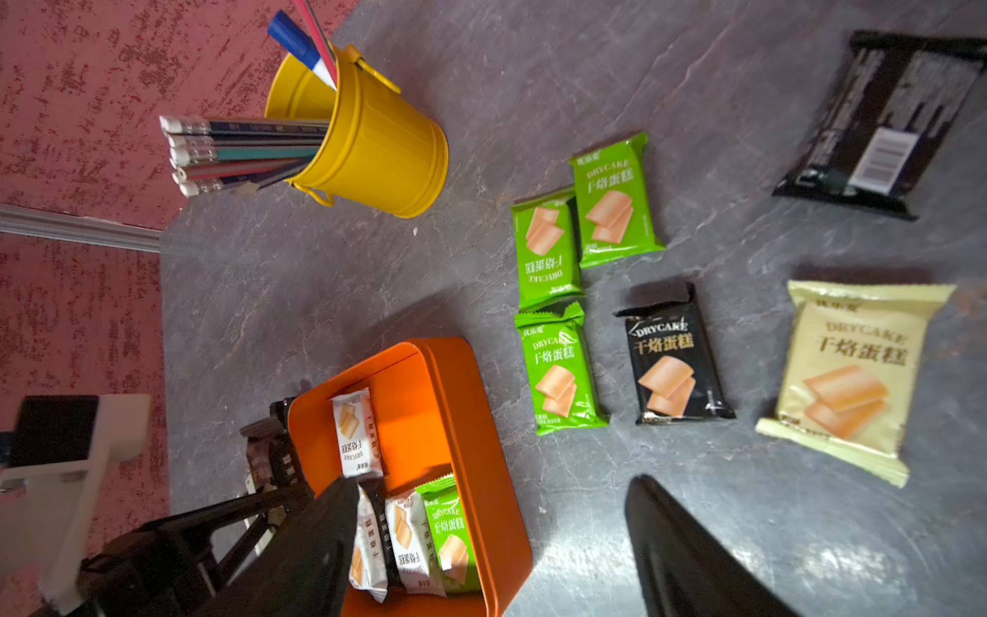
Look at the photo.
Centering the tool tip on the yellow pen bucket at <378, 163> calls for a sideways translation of 8.5 cm to the left.
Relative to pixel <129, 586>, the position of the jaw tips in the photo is higher.
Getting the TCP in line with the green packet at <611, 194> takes 7.9 cm to the right and 4.6 cm up.
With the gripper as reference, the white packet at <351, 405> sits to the left.
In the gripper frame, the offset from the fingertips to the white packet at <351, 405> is 13.8 cm to the left, 15.3 cm down and 20.3 cm forward.
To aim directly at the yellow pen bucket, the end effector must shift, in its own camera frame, up.
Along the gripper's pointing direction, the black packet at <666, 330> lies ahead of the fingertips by 11.3 cm.
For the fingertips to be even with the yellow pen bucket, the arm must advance 21.6 cm.
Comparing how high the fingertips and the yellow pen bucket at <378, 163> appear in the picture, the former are lower.
